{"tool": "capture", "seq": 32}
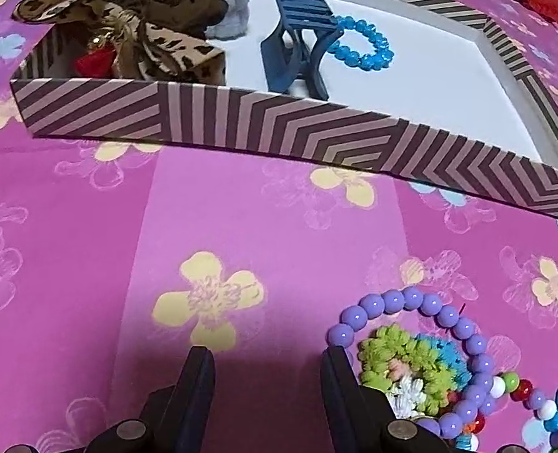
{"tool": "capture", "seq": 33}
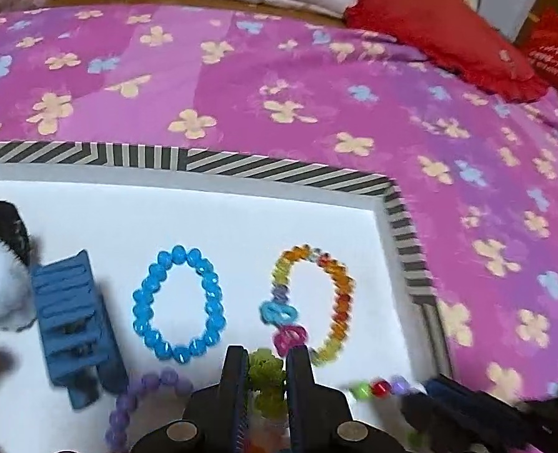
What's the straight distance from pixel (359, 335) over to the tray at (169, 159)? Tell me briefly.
About 16.5 cm, straight-line.
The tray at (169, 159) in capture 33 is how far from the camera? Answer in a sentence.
The camera is 24.5 cm from the tray at (169, 159) in capture 33.
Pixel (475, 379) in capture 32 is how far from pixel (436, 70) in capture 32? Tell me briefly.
Around 23.4 cm, point to point.
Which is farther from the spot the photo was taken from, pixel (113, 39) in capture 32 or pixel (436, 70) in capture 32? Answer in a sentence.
Pixel (436, 70) in capture 32 is deeper.
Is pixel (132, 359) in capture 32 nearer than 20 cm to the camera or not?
Yep.
